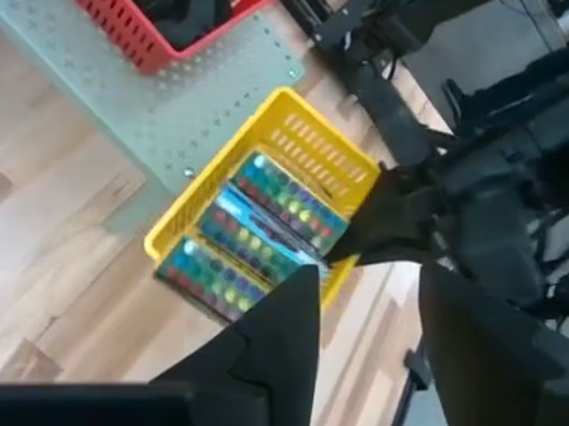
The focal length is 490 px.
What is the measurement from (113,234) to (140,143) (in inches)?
5.64

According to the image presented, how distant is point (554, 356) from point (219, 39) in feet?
1.40

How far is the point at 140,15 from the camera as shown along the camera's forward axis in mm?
329

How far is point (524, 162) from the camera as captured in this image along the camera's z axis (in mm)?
280

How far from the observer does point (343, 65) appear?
75.3cm

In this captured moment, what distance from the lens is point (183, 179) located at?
1.234 feet

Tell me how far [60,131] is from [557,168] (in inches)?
16.65

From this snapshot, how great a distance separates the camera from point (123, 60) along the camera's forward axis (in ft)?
1.22

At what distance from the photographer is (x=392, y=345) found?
66.6 centimetres

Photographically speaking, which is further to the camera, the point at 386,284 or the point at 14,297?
the point at 386,284

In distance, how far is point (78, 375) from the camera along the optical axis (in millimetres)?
423

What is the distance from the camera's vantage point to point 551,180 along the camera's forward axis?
0.910 feet

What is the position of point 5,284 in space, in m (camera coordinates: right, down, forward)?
(-0.221, 0.057, 0.409)

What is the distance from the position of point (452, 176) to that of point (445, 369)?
221mm

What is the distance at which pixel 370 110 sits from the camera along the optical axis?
783 millimetres

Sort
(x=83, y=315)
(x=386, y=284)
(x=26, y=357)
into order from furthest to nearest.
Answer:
(x=386, y=284)
(x=83, y=315)
(x=26, y=357)

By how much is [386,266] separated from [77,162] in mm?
432

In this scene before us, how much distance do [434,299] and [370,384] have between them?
1.869 ft

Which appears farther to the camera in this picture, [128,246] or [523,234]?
[128,246]

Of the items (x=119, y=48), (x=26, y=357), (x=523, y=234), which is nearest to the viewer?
(x=523, y=234)

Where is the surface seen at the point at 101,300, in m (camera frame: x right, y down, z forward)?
(-0.161, 0.078, 0.450)

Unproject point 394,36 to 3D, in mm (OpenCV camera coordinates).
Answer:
(156, -252, 673)

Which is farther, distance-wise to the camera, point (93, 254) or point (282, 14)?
point (282, 14)
